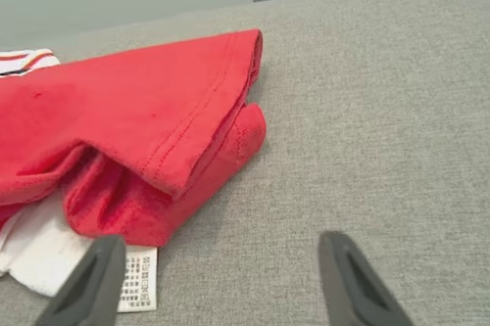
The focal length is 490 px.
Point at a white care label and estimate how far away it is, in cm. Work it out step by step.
Pixel: (140, 256)
Edge pixels: (137, 312), (138, 246)
Size in the image = √((138 − 137)² + (312 − 246)²) = 66 px
Actual size ≈ 2.7 cm
Distance from the camera = focal length × actual size ÷ size in the image = 490 × 2.7 ÷ 66 = 20.0 cm
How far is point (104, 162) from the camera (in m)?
0.197
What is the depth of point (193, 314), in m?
0.194
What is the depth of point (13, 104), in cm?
26.0
